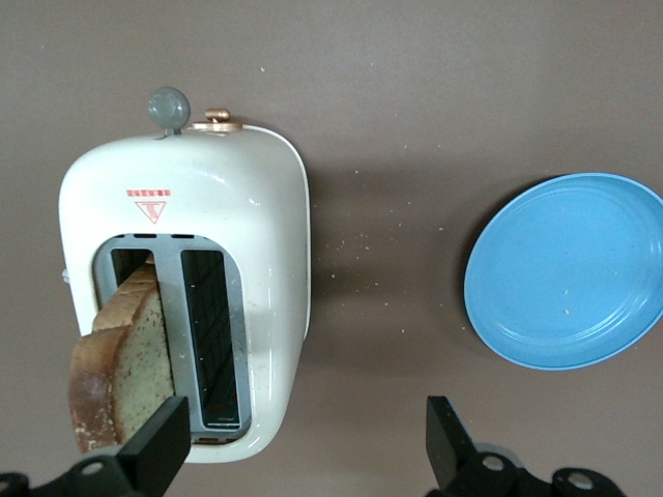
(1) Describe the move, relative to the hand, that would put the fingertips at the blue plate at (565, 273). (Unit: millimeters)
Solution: Right: 235mm; up: 22mm; forward: 230mm
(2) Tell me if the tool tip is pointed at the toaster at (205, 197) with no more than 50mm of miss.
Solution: No
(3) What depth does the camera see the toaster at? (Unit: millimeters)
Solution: 217mm
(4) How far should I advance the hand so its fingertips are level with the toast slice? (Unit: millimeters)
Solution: 32mm
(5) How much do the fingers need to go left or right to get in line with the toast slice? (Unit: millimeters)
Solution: Left: 95mm
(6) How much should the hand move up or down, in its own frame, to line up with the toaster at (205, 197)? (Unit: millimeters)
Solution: Up: 87mm
